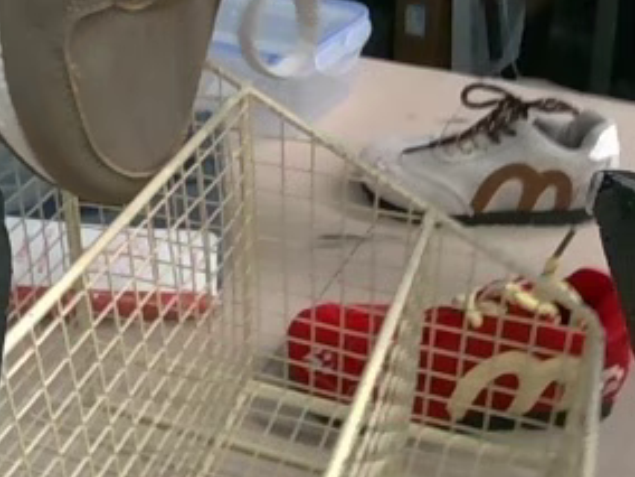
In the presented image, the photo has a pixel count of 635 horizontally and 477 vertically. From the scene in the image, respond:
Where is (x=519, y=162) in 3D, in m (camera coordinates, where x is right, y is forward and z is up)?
(0.126, 0.568, 0.050)

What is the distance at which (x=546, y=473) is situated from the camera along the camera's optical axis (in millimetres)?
397

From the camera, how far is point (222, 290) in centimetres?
44.6

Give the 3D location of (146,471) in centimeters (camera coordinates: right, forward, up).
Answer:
(-7.4, 38.5, -10.0)

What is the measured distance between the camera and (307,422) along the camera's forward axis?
417mm

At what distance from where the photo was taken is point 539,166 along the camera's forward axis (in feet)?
1.867

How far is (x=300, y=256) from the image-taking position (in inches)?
21.68

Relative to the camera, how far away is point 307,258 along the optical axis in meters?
0.549

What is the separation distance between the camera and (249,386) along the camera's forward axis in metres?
0.434

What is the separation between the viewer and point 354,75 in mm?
703

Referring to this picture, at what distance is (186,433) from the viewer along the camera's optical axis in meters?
0.406

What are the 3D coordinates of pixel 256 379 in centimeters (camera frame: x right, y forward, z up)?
(-3.0, 43.8, -6.8)
